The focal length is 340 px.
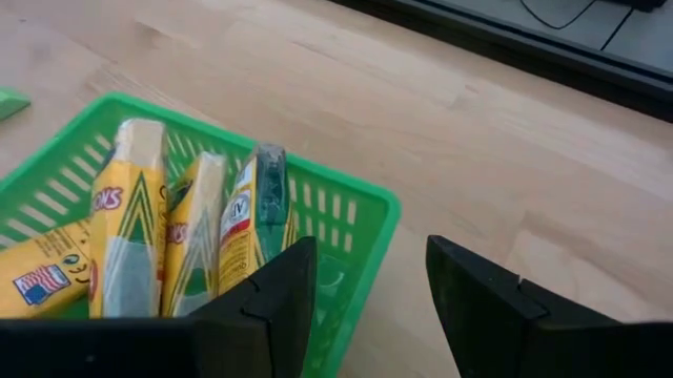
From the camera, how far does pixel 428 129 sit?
22.0 centimetres

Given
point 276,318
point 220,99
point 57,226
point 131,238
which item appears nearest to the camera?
point 276,318

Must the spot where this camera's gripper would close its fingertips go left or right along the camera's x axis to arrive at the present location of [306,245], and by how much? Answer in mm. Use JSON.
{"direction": "left", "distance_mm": 19}

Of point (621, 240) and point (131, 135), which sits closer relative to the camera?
point (131, 135)

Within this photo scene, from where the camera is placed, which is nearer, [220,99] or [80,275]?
[80,275]

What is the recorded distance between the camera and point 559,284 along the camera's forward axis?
16.8 centimetres

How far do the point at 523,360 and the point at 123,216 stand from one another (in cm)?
12.5

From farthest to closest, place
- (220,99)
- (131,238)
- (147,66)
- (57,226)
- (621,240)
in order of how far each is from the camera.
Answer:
1. (147,66)
2. (220,99)
3. (621,240)
4. (57,226)
5. (131,238)

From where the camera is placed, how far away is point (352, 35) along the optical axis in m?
0.273

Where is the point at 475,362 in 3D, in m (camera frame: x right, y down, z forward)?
(0.031, 0.038, 0.076)

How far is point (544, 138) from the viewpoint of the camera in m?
0.214

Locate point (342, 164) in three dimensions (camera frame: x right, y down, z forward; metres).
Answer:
(0.003, -0.017, 0.208)

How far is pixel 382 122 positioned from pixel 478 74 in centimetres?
8.6

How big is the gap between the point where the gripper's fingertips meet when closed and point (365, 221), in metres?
0.032

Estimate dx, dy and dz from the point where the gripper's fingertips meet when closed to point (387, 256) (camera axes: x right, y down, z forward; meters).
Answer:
(0.015, 0.015, 0.067)

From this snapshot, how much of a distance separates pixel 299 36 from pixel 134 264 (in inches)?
8.76

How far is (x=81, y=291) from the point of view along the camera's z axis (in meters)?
0.128

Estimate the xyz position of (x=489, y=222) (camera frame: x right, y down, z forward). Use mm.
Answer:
(83, 16, 186)

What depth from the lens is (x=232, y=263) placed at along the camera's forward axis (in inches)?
4.34

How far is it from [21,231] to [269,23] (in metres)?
0.227

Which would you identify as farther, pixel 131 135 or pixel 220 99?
pixel 220 99

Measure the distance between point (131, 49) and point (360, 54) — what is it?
0.601 ft

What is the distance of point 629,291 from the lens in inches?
6.49

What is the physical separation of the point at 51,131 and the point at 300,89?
17.1 centimetres

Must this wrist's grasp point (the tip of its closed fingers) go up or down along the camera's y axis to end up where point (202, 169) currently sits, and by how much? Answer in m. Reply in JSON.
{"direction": "up", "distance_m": 0.028}

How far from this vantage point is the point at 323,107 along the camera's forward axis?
0.764ft

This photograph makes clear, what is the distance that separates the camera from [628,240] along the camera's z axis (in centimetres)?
17.8
